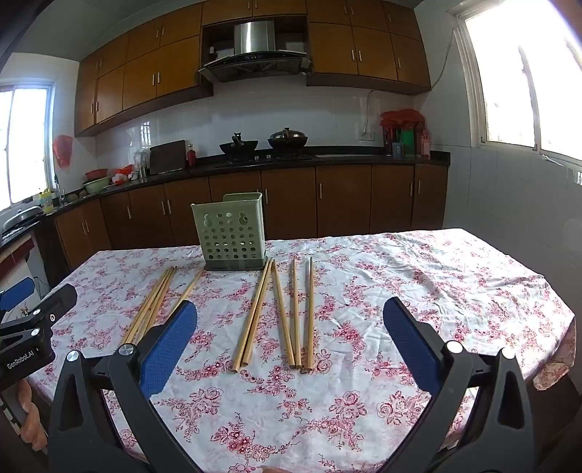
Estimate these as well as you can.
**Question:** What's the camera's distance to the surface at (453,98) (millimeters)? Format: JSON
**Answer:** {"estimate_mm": 1202}

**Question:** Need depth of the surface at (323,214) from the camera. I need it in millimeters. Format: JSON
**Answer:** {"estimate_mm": 1622}

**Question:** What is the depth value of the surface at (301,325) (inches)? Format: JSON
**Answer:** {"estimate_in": 11.5}

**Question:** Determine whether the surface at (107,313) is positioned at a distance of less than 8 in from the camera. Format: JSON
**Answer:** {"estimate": false}

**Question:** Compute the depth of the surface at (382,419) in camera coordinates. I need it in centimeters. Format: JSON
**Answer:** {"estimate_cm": 15.0}

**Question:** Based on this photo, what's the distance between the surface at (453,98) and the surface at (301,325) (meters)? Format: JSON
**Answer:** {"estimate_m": 2.018}

